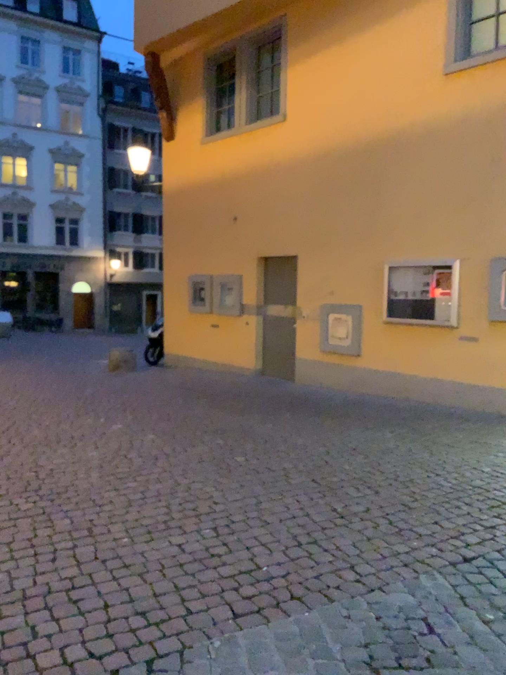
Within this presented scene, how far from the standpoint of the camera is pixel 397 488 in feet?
13.2

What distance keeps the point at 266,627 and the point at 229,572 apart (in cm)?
49

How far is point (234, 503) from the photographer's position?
370 cm

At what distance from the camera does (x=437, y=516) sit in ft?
11.5

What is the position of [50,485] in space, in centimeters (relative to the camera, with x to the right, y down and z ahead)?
(-141, 108, 393)

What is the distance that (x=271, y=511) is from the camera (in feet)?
11.7

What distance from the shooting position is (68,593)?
2557 mm

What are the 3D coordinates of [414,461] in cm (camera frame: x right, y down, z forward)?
(133, 108, 465)

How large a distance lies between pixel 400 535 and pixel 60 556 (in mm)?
1873

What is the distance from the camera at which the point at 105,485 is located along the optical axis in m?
3.95

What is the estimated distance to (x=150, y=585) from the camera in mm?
2643

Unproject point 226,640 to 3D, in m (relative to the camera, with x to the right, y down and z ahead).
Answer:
(-0.10, 1.23, 2.24)

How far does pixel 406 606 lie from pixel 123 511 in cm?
179

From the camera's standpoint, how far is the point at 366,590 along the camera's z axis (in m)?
2.63

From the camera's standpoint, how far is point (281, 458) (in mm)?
4711
